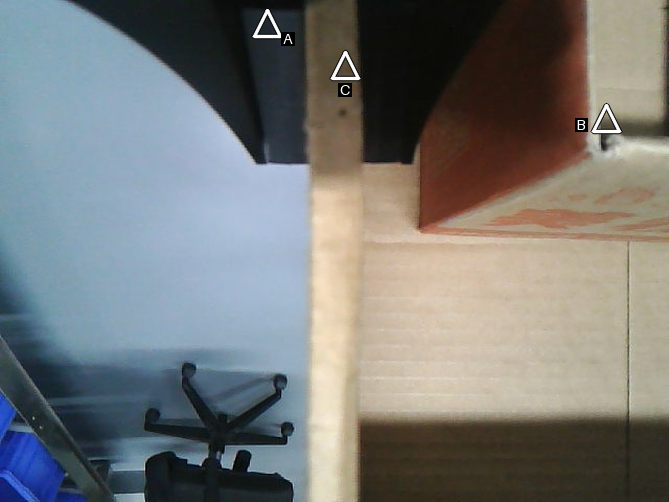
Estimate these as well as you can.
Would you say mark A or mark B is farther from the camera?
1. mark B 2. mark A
1
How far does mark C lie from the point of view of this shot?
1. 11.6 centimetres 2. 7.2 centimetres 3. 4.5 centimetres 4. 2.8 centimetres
2
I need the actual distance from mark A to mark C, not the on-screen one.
1.2 centimetres.
